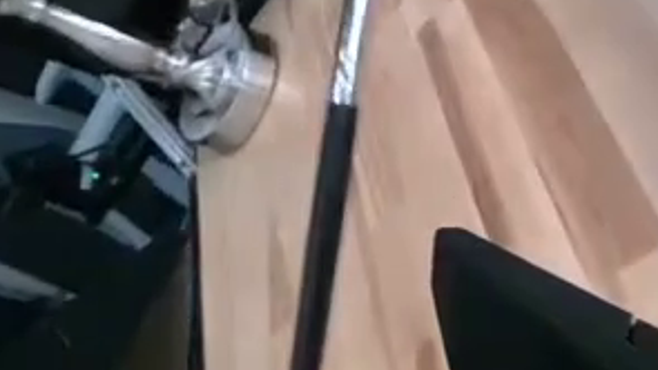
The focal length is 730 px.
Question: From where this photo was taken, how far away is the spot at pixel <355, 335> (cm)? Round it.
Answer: 48

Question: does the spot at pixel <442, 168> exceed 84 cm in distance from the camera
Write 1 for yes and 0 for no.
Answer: 0

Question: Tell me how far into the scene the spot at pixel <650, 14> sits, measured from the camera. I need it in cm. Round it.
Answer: 37

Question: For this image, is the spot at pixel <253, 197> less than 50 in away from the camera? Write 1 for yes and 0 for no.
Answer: 1

